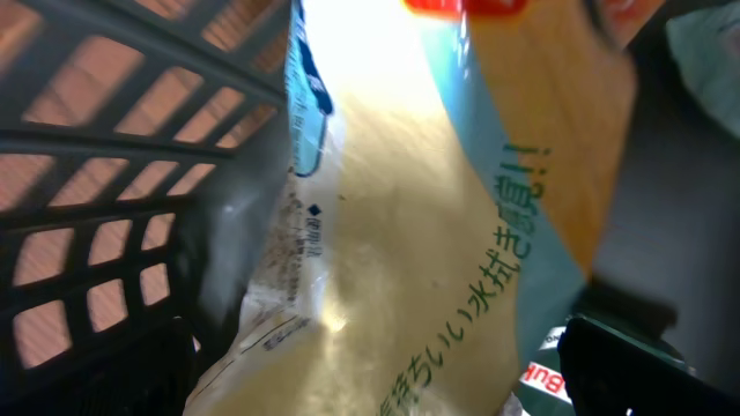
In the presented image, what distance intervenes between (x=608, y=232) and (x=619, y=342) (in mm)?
97

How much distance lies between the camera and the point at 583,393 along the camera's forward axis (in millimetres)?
85

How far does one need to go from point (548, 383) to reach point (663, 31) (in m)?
0.150

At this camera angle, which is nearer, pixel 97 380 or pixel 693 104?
pixel 97 380

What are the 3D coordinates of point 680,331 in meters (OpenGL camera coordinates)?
(0.130, -0.052, -0.157)

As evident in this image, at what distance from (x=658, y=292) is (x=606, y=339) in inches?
4.17

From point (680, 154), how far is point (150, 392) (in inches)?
7.72

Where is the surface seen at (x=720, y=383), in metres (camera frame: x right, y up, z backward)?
(0.146, -0.073, -0.156)

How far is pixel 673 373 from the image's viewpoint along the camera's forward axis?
65 mm

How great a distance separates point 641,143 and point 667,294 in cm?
6.4

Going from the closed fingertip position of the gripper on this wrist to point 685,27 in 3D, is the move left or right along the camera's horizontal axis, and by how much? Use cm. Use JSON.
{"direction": "right", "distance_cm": 12.5}

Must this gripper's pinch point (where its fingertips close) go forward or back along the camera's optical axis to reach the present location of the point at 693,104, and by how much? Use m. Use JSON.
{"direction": "forward", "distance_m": 0.054}

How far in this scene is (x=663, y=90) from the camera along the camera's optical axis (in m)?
0.152

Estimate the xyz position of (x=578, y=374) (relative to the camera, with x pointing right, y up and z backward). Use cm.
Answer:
(4.8, -3.9, -8.7)

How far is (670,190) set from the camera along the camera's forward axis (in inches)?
5.96

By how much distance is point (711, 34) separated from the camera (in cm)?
14.6

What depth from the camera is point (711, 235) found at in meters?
0.151

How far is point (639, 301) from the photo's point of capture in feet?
0.520

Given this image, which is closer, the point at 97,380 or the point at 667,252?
the point at 97,380

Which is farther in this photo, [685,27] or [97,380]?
[685,27]

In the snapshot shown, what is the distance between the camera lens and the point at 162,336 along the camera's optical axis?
0.083 meters

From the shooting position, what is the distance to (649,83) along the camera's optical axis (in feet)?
0.500

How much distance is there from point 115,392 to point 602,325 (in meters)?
0.174

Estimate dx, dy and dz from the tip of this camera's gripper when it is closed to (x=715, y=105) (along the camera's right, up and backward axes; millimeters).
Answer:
(137, 75, -53)

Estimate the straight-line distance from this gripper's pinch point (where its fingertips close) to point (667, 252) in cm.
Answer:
13.8
